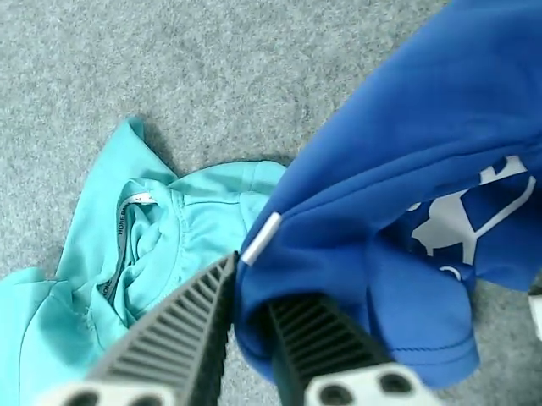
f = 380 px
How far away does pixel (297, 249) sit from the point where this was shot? The depth is 11.5 cm.
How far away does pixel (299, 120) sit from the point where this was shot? The depth is 24.7 cm.
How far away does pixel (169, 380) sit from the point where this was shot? The depth is 7.8 cm.
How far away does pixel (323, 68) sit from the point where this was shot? The depth is 24.4 cm.
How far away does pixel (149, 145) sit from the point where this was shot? The depth is 29.2 cm.
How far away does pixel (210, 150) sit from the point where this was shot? The depth is 27.1 cm.
